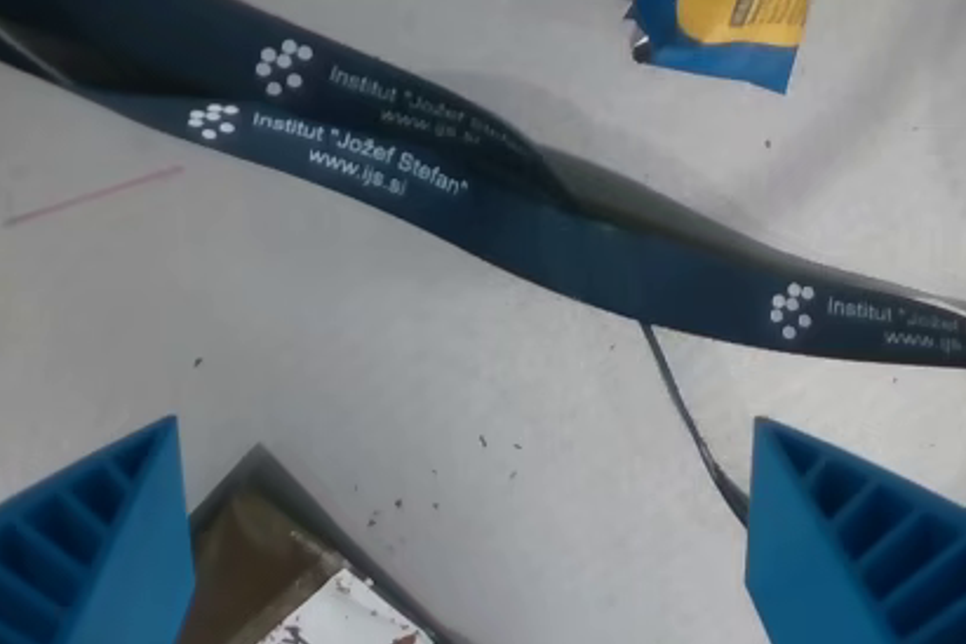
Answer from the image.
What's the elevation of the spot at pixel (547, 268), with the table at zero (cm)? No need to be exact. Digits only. 2
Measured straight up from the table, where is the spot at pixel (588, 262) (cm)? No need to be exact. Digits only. 2
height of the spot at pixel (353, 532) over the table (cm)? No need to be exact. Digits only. 0
